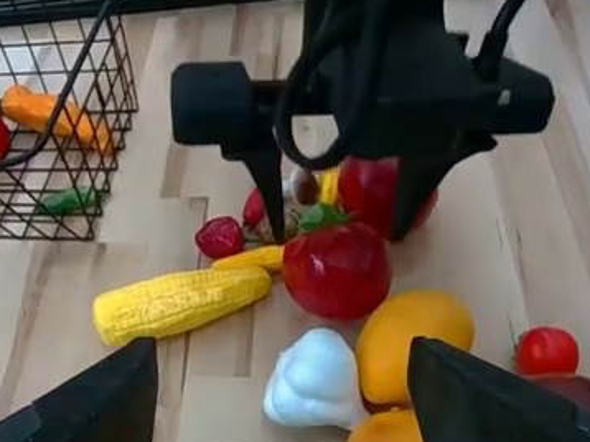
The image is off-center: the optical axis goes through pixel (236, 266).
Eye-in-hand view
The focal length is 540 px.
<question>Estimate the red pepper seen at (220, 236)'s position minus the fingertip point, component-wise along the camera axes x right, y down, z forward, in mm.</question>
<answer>(-22, -40, 276)</answer>
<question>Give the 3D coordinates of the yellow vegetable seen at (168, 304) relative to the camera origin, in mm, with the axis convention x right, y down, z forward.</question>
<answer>(-44, 25, 348)</answer>
